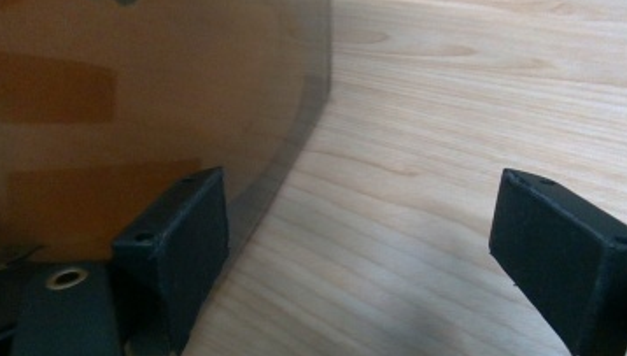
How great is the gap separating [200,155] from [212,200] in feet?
0.042

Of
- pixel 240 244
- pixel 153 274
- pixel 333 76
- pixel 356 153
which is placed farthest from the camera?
pixel 333 76

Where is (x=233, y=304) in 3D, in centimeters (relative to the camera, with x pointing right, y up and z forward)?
(-2.7, -4.3, 13.1)

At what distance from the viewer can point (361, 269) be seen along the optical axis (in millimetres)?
134

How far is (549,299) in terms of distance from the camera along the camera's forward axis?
0.252ft

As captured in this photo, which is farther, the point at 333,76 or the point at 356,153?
the point at 333,76

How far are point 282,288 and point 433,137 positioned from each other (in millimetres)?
92

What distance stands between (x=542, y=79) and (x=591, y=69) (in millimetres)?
26

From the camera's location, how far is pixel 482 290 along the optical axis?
12.3cm

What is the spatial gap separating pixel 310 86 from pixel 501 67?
104mm

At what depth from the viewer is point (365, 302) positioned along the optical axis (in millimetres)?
126

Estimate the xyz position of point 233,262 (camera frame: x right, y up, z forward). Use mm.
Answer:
(-29, -31, 141)

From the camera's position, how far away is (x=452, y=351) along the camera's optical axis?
0.371 feet

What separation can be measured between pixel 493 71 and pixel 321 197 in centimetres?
11.5

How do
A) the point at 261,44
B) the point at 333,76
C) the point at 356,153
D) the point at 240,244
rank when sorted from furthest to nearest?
the point at 333,76 > the point at 356,153 > the point at 240,244 > the point at 261,44

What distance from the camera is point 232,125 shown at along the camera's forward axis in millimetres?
121

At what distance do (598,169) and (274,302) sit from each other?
0.443 ft

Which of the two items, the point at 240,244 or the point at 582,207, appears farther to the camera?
the point at 240,244

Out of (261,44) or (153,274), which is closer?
(153,274)

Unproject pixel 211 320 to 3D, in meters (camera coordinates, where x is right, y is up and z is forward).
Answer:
(-0.034, -0.048, 0.129)

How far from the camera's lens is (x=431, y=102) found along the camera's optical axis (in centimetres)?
18.3

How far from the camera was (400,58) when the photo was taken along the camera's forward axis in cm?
20.8

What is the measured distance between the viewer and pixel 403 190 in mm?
152
